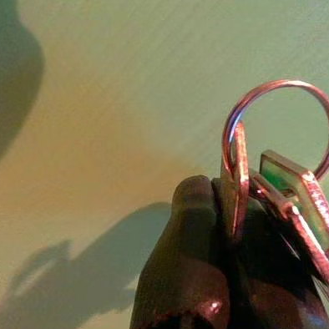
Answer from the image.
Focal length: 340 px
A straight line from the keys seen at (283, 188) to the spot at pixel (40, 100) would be 8.3 centimetres long.
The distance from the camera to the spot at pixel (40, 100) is 11.4 centimetres.
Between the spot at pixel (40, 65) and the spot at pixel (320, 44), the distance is 9.3 centimetres.
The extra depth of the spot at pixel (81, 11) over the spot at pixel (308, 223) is 3.6 centimetres.
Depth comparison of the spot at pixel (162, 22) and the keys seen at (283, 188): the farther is the spot at pixel (162, 22).
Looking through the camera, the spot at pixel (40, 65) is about 10.8 centimetres away.
